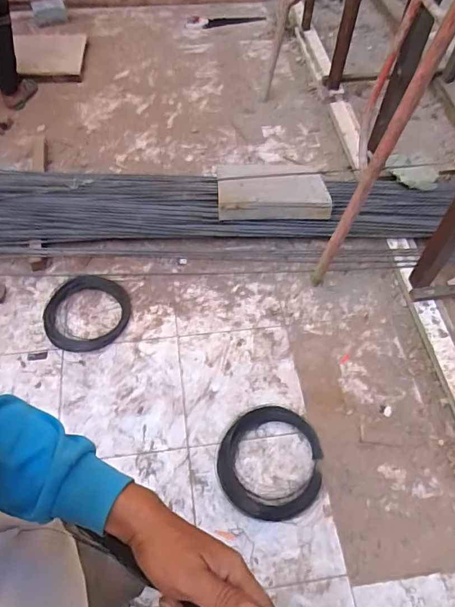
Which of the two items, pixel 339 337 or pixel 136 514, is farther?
pixel 339 337

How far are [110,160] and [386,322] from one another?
1.447 meters

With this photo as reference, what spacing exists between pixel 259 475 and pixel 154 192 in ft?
3.803

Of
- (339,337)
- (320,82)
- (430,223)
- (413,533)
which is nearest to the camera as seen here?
(413,533)

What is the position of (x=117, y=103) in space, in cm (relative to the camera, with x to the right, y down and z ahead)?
(-59.1, -107.3, 241.1)

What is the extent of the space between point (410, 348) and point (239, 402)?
66.9cm

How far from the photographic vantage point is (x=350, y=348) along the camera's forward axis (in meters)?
1.604

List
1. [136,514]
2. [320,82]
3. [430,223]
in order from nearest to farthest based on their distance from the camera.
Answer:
[136,514]
[430,223]
[320,82]

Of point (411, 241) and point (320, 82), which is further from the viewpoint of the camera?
point (320, 82)

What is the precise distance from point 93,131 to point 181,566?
2267 mm

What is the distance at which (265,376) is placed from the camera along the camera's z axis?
1545 millimetres

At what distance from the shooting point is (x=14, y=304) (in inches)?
65.39

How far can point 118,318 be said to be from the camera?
1641mm

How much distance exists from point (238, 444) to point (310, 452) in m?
0.226

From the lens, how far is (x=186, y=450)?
4.569ft

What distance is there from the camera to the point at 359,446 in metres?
1.418

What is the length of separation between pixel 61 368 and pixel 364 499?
1.058m

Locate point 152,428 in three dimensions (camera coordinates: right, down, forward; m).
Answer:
(-0.236, 0.396, 1.422)

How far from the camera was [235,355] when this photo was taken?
1583 mm

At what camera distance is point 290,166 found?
2116mm

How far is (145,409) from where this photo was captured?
145.8cm

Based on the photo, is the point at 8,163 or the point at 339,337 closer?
the point at 339,337

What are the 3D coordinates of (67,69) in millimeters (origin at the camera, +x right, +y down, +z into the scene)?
(-895, -1310, 2520)
